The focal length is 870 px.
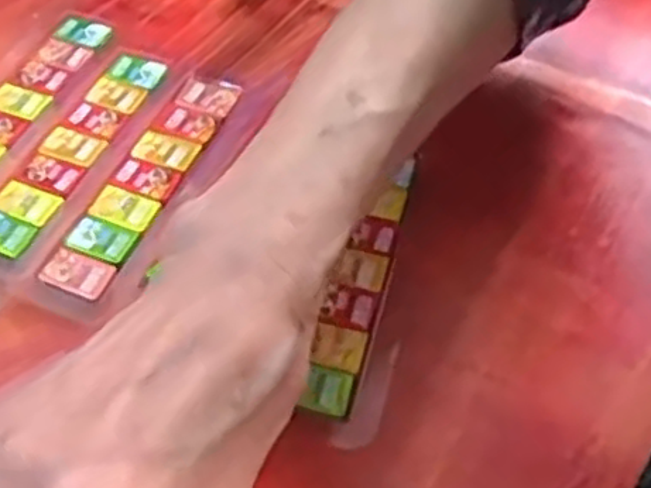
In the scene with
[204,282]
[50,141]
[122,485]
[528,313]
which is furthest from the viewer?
[50,141]

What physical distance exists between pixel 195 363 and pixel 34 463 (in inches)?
1.81

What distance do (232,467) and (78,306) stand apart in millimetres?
117

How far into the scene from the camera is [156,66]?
1.261 ft

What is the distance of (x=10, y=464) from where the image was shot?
0.19m

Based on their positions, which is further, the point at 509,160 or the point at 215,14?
the point at 215,14

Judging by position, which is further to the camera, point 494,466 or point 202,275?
point 494,466

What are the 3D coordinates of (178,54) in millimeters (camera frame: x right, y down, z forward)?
(-68, -88, 400)

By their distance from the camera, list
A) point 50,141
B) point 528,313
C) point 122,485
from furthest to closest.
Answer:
point 50,141
point 528,313
point 122,485

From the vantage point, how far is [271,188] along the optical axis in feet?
0.81

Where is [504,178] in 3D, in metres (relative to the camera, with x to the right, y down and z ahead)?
(0.068, -0.025, 0.355)

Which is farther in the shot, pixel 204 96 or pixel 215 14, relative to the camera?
pixel 215 14

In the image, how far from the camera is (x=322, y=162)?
25.2 cm

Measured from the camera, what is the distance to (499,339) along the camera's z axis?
1.016ft

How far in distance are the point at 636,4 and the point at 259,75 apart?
0.571 feet

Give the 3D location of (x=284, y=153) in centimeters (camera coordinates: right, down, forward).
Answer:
(-1.2, -2.6, 25.6)

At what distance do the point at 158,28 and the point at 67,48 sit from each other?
4.7 centimetres

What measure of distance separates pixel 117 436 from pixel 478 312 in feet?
0.51

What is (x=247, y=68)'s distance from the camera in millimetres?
396

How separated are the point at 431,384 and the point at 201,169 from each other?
0.12m

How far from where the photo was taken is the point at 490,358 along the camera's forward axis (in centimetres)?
30.4

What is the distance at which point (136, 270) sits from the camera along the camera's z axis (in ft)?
1.02

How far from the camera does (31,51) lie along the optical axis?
0.39 m
